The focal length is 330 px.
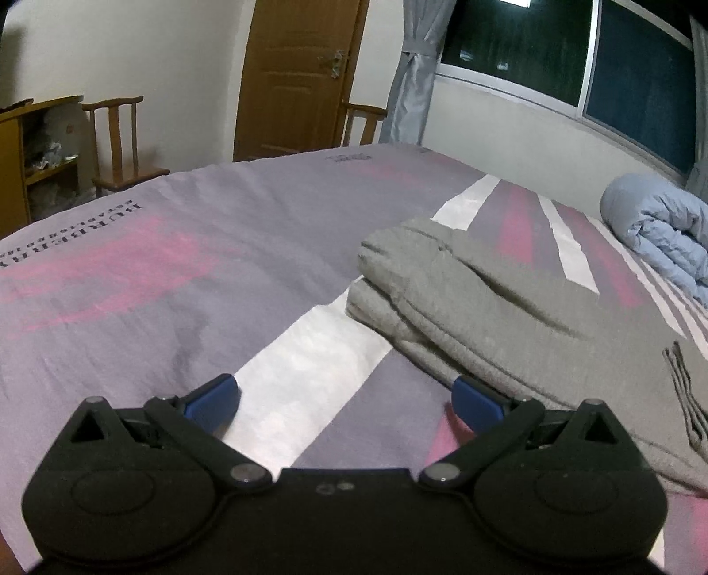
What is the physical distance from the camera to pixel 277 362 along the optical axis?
0.539 ft

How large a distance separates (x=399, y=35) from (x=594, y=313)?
1.74 meters

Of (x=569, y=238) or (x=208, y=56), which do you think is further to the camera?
(x=208, y=56)

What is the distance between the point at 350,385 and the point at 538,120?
5.633ft

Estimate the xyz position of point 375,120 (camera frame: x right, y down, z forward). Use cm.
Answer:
(15.6, -95.7, 155.3)

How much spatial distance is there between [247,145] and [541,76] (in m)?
1.83

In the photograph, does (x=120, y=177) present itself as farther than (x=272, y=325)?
Yes

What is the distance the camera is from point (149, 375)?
0.14 m

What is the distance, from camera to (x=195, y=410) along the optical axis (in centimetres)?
9.8

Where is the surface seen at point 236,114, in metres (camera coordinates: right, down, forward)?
(-0.734, -1.247, 1.859)

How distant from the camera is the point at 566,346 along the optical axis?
201 millimetres

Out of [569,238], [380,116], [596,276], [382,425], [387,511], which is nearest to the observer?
[387,511]

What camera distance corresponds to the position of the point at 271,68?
5.322ft

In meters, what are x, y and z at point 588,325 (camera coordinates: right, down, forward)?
(0.209, 0.021, 0.228)

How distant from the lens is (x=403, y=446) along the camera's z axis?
0.443ft

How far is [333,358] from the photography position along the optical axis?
175mm

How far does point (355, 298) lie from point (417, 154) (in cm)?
92.9

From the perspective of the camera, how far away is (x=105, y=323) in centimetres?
15.6

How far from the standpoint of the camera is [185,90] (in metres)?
1.49

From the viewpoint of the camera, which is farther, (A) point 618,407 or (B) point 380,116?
(B) point 380,116

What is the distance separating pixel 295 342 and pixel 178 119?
2.02 metres

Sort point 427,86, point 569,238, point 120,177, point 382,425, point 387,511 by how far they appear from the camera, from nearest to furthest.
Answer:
point 387,511 < point 382,425 < point 569,238 < point 120,177 < point 427,86
